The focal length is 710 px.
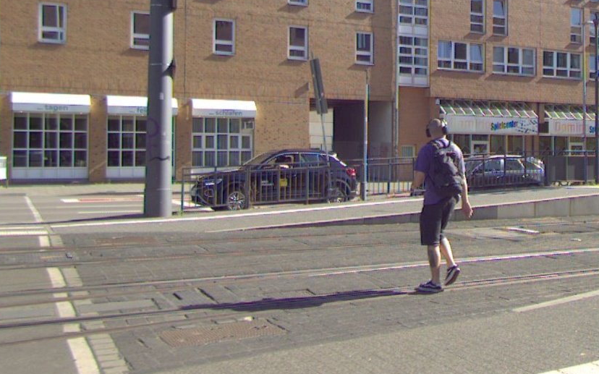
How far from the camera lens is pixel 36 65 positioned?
32871mm

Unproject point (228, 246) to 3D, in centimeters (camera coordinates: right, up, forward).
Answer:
(-96, -80, 1034)

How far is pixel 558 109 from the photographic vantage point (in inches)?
1708

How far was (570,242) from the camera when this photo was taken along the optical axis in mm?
10308

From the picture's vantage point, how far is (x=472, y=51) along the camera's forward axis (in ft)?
136

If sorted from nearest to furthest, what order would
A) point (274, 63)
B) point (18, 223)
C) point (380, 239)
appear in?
point (380, 239), point (18, 223), point (274, 63)

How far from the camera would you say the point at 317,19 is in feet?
123

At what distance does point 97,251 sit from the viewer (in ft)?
32.8

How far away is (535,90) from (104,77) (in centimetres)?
2526

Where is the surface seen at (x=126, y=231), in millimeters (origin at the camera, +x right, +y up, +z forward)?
(-2757, -670, 12065)

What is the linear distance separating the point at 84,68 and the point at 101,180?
16.7ft

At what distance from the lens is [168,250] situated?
10.0 meters

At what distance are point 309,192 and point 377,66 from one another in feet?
76.6

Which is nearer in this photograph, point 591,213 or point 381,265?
point 381,265

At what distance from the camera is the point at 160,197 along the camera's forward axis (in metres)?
15.2

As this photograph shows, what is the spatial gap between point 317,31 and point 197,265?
30125mm

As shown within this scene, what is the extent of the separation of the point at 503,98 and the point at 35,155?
2726 cm

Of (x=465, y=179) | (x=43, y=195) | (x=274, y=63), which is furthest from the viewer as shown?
(x=274, y=63)

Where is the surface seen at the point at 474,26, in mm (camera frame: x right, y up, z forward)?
(10969, 9656, 43219)

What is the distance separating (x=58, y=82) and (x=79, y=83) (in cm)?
87

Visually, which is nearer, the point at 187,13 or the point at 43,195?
the point at 43,195

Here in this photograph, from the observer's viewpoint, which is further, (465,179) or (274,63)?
(274,63)

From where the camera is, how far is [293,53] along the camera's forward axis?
122 ft
